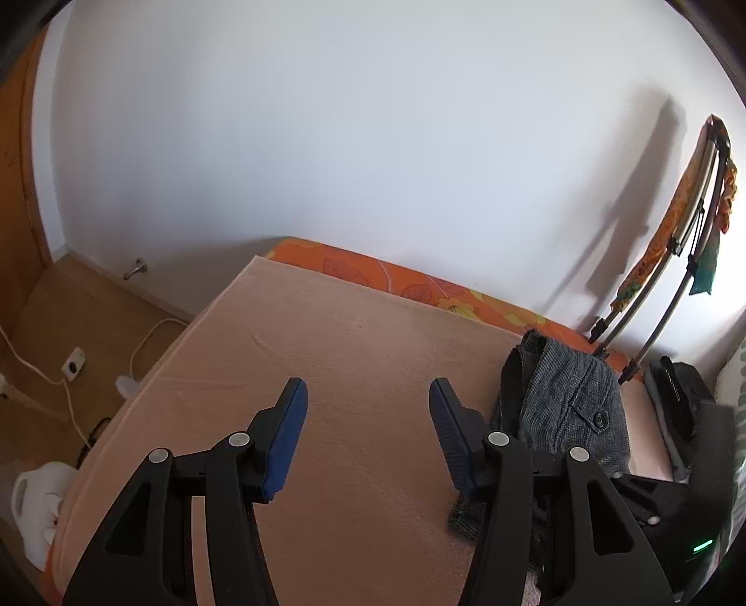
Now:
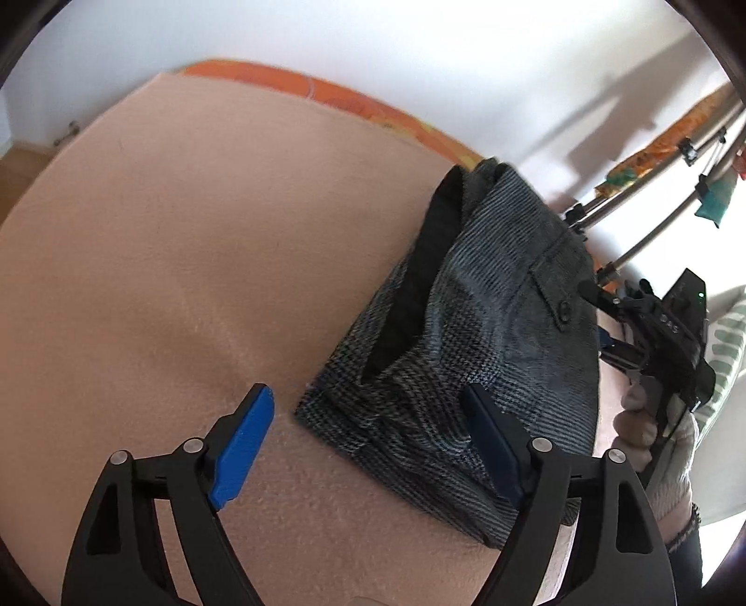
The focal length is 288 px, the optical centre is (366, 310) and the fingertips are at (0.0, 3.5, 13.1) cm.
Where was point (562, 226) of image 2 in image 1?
[589, 360]
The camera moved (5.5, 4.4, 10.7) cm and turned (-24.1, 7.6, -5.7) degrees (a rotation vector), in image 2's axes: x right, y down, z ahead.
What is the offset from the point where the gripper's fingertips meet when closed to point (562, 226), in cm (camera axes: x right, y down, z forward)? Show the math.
Same point in image 1: (589, 360)
Lens distortion: too large to triangulate
Depth ≈ 21.5 cm
Right of the camera ≈ 18.3 cm
Down from the camera ≈ -7.8 cm
Offset = (right, down, depth) − fingertips = (18.3, -7.8, 21.5) − (0.0, 3.5, 13.1) = (18.3, -11.3, 8.4) cm
Is that point where the fingertips would close? no
